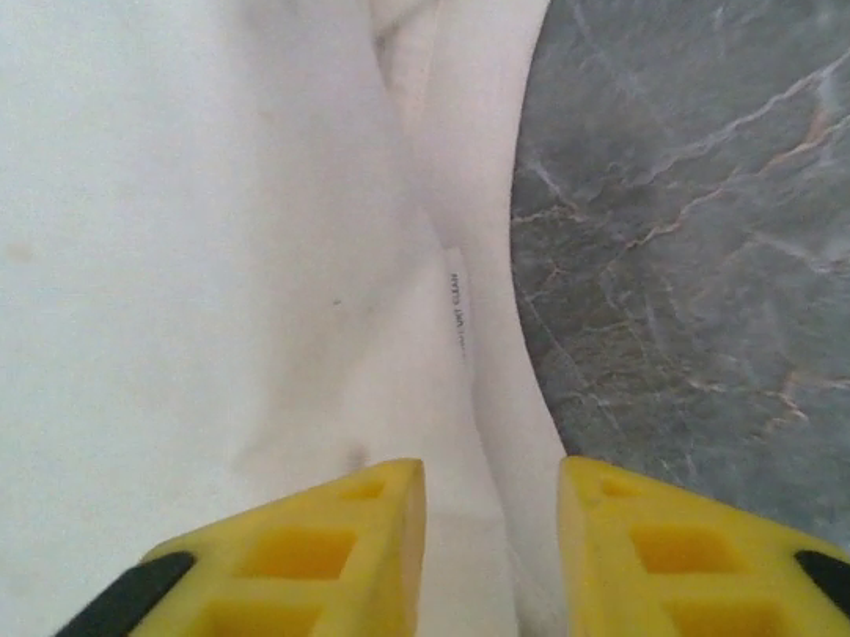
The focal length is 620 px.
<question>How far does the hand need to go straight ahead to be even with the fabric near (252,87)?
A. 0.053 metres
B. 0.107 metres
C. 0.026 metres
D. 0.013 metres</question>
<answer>A</answer>
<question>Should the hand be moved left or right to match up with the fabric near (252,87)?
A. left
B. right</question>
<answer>A</answer>
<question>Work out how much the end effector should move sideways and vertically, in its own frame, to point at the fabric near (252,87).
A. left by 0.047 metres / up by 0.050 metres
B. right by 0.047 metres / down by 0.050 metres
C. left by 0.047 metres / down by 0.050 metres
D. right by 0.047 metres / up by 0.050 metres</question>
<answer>A</answer>
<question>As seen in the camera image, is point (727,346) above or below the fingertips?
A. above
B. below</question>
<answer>A</answer>
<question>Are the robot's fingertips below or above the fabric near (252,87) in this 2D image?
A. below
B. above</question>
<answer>A</answer>
